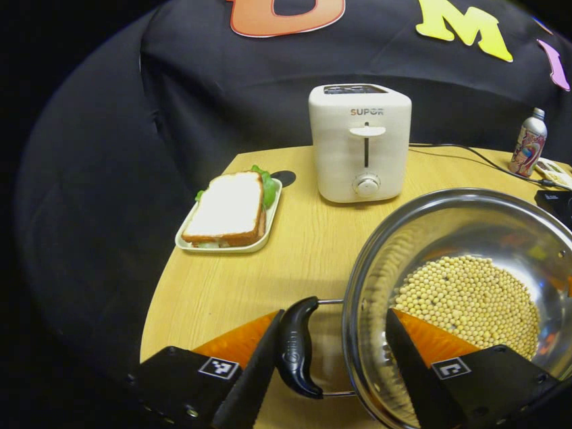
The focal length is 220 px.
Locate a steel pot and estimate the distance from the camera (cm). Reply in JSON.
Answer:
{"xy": [485, 241], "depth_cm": 15.2}

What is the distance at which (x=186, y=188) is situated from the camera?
55.4cm

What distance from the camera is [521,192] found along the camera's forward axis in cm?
21.1

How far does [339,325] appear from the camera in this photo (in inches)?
6.33

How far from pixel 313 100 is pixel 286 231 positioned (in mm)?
174

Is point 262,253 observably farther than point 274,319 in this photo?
Yes

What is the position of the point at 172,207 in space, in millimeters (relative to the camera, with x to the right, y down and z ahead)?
(-312, -26, 531)

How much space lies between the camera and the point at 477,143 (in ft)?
1.358

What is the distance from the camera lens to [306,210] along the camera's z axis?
28.6 centimetres

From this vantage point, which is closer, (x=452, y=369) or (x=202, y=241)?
(x=452, y=369)

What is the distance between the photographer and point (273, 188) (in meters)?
0.304

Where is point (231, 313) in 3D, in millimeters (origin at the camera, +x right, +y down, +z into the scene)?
(-61, 108, 193)

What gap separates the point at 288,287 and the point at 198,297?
105 mm

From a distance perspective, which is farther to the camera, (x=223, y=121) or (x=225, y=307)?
(x=223, y=121)

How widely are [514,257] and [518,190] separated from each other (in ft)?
0.735

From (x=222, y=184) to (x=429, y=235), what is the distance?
0.877 ft

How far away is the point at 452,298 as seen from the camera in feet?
0.455

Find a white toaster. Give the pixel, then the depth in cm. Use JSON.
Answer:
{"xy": [360, 143], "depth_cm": 20.6}

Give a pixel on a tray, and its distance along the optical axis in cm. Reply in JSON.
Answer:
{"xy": [248, 248], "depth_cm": 23.8}

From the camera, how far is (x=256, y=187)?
0.279 metres
